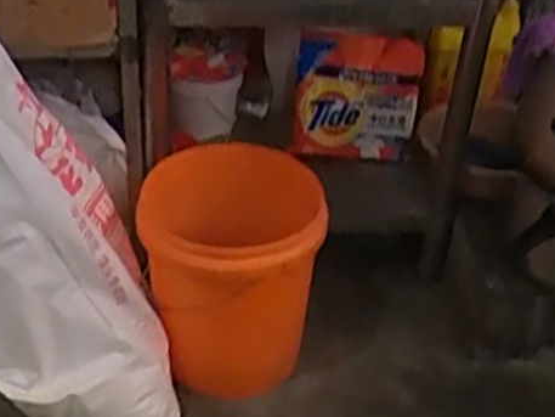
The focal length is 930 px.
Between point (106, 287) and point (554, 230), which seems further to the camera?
point (554, 230)

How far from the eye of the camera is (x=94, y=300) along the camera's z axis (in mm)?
1398

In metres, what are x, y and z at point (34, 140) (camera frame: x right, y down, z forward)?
(-0.343, -0.096, 1.302)

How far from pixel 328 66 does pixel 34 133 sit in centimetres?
77.6

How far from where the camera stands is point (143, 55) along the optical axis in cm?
150.9

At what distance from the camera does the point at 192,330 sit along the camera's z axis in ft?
5.20

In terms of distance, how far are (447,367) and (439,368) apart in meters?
0.02

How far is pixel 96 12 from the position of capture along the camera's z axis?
1346mm

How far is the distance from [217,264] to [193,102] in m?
0.50

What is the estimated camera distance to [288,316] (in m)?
1.54

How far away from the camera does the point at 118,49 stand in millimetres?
1396

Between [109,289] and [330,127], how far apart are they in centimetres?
68.5

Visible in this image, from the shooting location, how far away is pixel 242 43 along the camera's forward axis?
1750 mm

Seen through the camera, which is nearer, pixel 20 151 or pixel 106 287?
pixel 20 151

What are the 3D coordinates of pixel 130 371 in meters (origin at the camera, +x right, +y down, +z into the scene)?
(-0.234, 0.259, 1.457)

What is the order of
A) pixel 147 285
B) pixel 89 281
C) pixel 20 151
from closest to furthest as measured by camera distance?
pixel 20 151 → pixel 89 281 → pixel 147 285

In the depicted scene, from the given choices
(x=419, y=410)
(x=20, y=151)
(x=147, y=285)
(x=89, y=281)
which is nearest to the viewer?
(x=20, y=151)

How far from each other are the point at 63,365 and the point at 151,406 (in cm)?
17.6

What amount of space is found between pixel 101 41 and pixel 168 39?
189mm

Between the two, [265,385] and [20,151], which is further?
[265,385]

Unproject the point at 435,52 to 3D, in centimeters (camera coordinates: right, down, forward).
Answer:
(34.1, -33.6, 205.3)

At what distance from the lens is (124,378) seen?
1.45 meters

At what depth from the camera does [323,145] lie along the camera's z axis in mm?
1926
